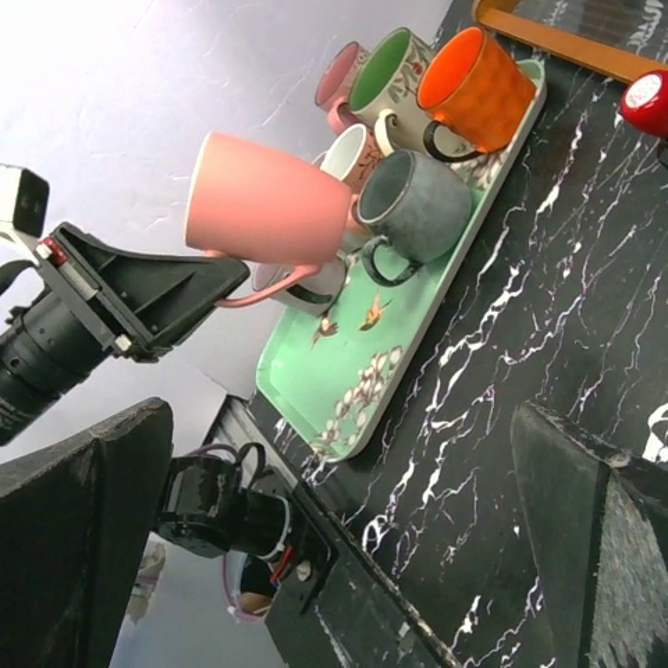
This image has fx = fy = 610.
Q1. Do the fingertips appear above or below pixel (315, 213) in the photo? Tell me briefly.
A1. The fingertips appear below pixel (315, 213) in the photo.

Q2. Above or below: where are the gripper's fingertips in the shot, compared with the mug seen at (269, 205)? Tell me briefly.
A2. The gripper's fingertips appear below the mug seen at (269, 205) in the shot.

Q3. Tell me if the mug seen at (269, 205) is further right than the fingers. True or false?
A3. false

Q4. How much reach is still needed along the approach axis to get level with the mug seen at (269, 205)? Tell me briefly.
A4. Roughly 23.9 centimeters.

